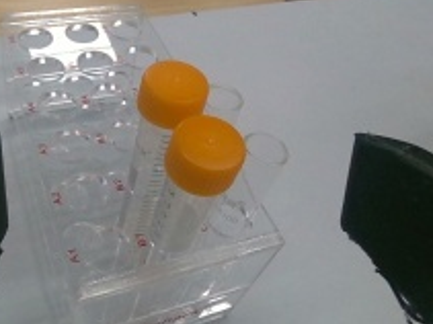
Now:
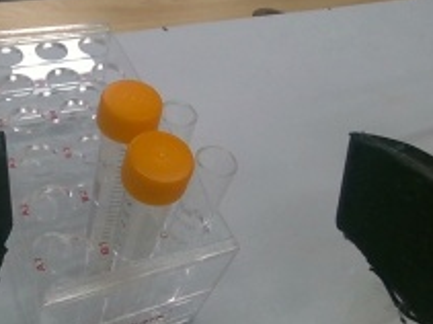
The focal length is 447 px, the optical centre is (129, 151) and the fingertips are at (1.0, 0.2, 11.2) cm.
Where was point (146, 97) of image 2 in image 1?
[192, 78]
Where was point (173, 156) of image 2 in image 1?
[223, 142]
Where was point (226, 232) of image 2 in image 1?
[270, 226]
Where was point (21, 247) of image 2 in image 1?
[50, 236]
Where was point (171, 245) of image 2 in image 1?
[210, 238]
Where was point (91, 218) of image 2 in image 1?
[124, 208]
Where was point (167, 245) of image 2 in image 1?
[206, 238]
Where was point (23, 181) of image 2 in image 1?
[53, 168]
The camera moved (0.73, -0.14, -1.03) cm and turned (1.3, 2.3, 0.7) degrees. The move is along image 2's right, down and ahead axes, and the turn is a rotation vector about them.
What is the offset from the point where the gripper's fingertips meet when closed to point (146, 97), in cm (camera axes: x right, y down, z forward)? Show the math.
Match in image 1: (192, 78)
Lens distortion: small
With the camera's turn undone = (192, 78) rotated by (-1.3, -2.3, -0.7) degrees = (173, 88)
Shift in x = 173 − 146 = 27 px
Pixels from centre = 173 − 129 = 44 px
Depth = (focal length × move right − pixels from centre × move ahead) / shift = (447 × 0.73 − 44 × (-1.03)) / 27 = (326.31 − (-45.32)) / 27 = 371.63 / 27 = 13.8 cm
Right of the camera = (x − centre x) × depth / focal length = (146 − 129) × 13.8 / 447 = 0.5 cm
Down from the camera = (y − centre y) × depth / focal length = (97 − 151) × 13.8 / 447 = -1.7 cm
Offset = (right, down, depth) − fingertips = (0.5, -1.7, 13.8) − (1.0, 0.2, 11.2) = (-0.5, -1.9, 2.6) cm
Would the fingertips close on that exact spot? no
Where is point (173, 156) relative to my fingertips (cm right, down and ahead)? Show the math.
Match in image 1: (223, 142)
Lens distortion: small
With the camera's turn undone = (223, 142) rotated by (-1.3, -2.3, -0.7) degrees = (204, 151)
Shift in x = 204 − 173 = 31 px
Pixels from centre = 204 − 129 = 75 px
Depth = (focal length × move right − pixels from centre × move ahead) / shift = (447 × 0.73 − 75 × (-1.03)) / 31 = (326.31 − (-77.25)) / 31 = 403.56 / 31 = 13.0 cm
Right of the camera = (x − centre x) × depth / focal length = (173 − 129) × 13.0 / 447 = 1.3 cm
Down from the camera = (y − centre y) × depth / focal length = (156 − 151) × 13.0 / 447 = 0.1 cm
Offset = (right, down, depth) − fingertips = (1.3, 0.1, 13.0) − (1.0, 0.2, 11.2) = (0.3, -0.1, 1.8) cm
Would the fingertips close on that exact spot? no
